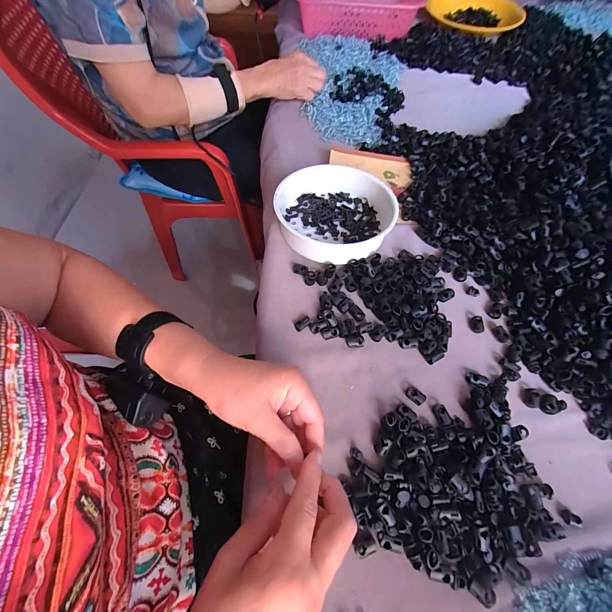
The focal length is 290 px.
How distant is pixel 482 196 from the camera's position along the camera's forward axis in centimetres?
42.6

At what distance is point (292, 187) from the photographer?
0.43m

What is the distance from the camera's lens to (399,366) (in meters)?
0.33

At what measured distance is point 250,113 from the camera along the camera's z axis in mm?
629

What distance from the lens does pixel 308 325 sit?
343mm

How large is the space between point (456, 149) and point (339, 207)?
228mm

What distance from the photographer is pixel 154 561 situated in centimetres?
24.6

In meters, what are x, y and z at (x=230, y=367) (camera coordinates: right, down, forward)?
(-0.066, 0.054, 0.249)

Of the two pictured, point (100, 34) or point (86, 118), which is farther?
point (86, 118)

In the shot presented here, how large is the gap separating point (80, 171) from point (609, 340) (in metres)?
1.59

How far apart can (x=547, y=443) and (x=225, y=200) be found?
724mm

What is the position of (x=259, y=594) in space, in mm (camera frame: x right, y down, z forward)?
(-27, 163, 162)

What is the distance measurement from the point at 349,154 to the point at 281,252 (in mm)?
235

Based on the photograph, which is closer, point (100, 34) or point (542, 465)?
point (542, 465)

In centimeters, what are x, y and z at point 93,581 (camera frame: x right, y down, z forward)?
(-12.9, 16.6, 17.3)

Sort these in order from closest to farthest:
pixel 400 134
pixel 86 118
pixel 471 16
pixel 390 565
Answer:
pixel 390 565 → pixel 400 134 → pixel 86 118 → pixel 471 16

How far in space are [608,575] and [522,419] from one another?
130mm

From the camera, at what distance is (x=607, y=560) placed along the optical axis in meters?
0.26

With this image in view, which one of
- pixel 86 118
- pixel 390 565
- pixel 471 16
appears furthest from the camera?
pixel 471 16

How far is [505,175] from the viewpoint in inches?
17.04

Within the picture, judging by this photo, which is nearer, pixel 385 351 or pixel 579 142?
pixel 385 351

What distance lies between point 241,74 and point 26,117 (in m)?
0.93

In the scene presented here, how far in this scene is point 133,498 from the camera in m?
0.24
